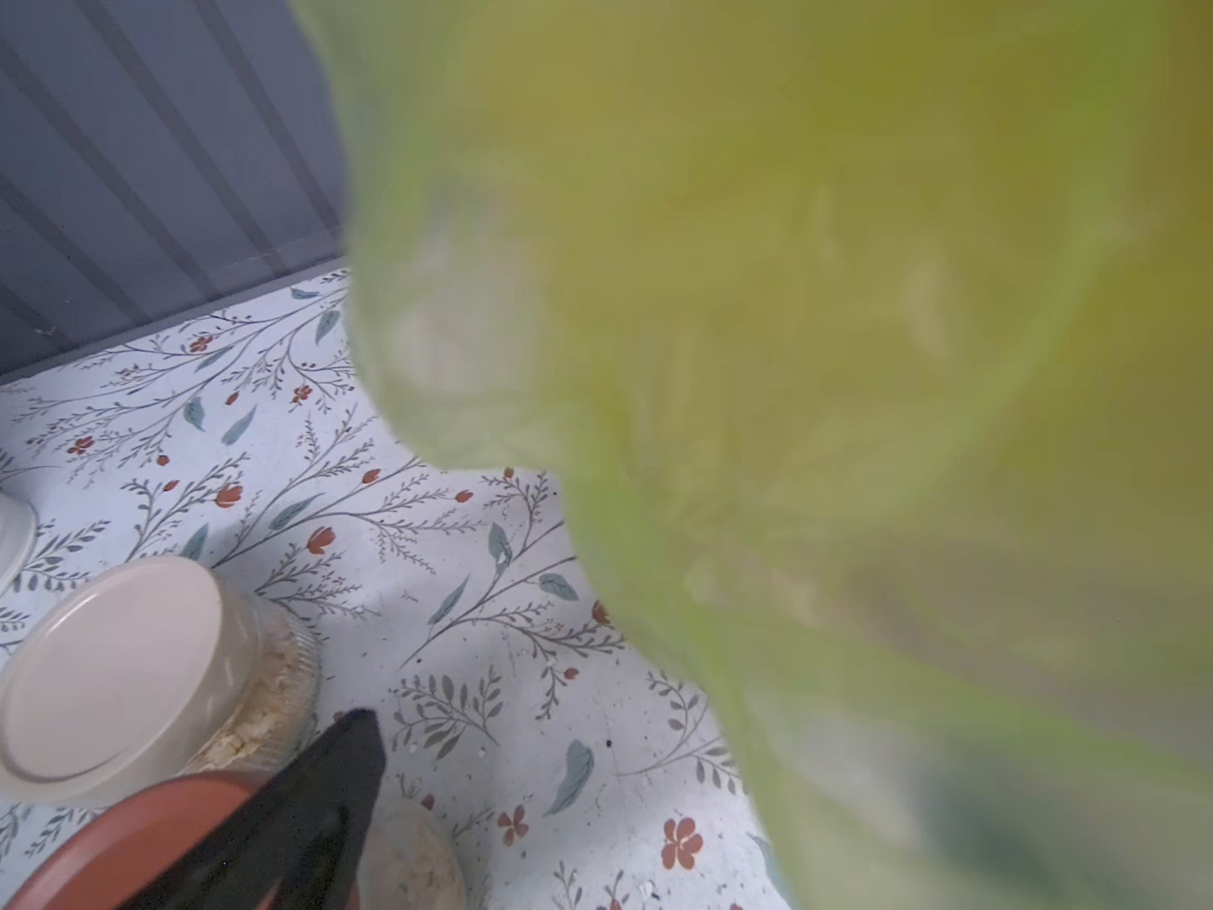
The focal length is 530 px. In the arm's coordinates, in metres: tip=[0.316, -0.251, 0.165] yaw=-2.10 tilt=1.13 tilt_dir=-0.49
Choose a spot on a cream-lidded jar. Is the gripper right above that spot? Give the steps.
Cream-lidded jar: pixel (118, 681)
Spot straight below the gripper: (670, 812)
Offset right in the picture: about -0.192 m
Offset up in the picture: about 0.031 m
Picture right, in the arm's axes = (cos(yaw), sin(yaw)) = (cos(-2.10), sin(-2.10)) = (-0.505, -0.863)
Picture up, in the arm's axes = (-sin(yaw), cos(yaw)) = (0.863, -0.505)
Move = offset right * picture right + offset up * picture up = -0.192 * (-0.505, -0.863) + 0.031 * (0.863, -0.505) = (0.124, 0.150) m
New position = tip + move = (0.316, -0.251) + (0.124, 0.150) = (0.440, -0.101) m
Distance to move = sqrt(0.124^2 + 0.150^2) = 0.195 m
Lined up (within 0.02 m)? 0.195 >= 0.02, so no
